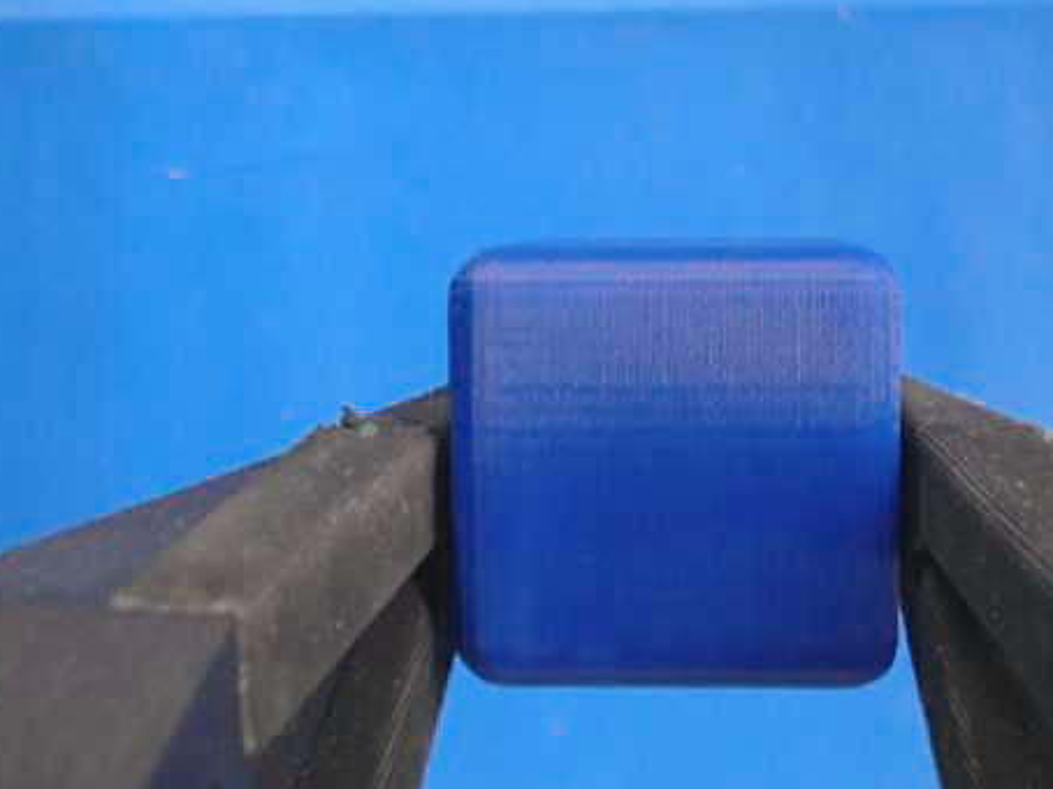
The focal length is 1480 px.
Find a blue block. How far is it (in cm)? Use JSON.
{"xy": [676, 462], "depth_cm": 13.7}
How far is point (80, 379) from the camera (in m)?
0.360
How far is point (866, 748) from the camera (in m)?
0.358
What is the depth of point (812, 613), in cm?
13.8
